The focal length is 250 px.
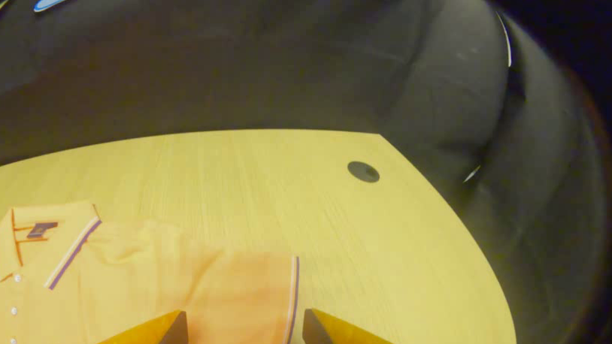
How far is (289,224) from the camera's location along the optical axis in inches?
9.79

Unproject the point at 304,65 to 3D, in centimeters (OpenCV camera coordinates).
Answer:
(0.9, -21.2, 38.8)

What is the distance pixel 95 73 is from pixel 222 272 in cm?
39.4

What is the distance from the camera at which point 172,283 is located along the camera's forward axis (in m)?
0.16

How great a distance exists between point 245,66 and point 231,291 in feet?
1.20

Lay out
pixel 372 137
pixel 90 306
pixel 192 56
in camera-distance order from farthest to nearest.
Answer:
pixel 372 137, pixel 192 56, pixel 90 306

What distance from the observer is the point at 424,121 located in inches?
20.69

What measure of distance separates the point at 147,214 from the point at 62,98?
31.5 centimetres

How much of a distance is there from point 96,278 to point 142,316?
0.219 feet

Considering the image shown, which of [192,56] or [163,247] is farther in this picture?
[192,56]

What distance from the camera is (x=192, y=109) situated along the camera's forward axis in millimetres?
374

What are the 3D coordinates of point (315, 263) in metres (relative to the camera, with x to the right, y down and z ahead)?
(0.012, 0.095, 0.210)

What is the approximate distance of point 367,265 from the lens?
0.722 feet

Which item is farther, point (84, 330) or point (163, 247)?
point (163, 247)

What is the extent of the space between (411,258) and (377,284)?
0.215 ft

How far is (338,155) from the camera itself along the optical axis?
1.330ft

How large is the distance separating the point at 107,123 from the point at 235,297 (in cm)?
39.9

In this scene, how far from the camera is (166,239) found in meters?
0.19

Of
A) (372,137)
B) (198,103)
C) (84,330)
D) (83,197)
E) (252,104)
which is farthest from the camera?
(372,137)

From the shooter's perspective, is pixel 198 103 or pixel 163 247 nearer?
pixel 163 247

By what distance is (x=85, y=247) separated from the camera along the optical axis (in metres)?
0.16

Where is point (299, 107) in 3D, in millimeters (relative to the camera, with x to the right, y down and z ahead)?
(-7, -139, 446)

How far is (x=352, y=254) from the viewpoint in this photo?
0.748ft
